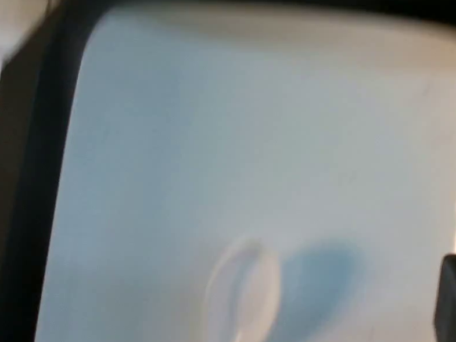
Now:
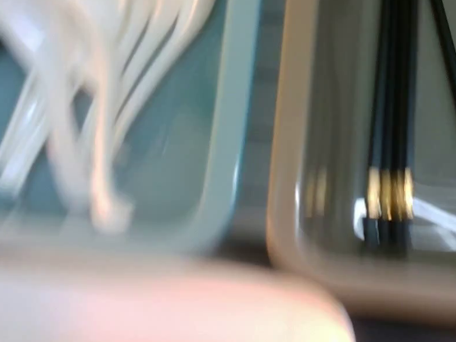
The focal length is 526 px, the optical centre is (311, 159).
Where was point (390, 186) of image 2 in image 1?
out of view
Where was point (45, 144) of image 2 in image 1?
out of view
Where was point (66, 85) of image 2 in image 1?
out of view
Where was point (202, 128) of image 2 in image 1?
out of view
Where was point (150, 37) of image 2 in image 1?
out of view
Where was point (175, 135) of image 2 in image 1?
out of view
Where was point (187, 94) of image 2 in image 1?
out of view
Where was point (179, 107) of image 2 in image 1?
out of view
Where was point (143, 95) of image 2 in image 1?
out of view
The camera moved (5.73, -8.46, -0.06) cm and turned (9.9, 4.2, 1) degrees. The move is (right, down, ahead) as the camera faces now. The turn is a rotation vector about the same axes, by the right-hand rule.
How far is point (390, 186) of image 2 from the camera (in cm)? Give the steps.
In image 1: out of view, so can't triangulate
Depth by eye: about 28.9 cm
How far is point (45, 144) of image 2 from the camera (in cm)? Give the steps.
In image 1: out of view, so can't triangulate
Depth by eye: about 30.7 cm
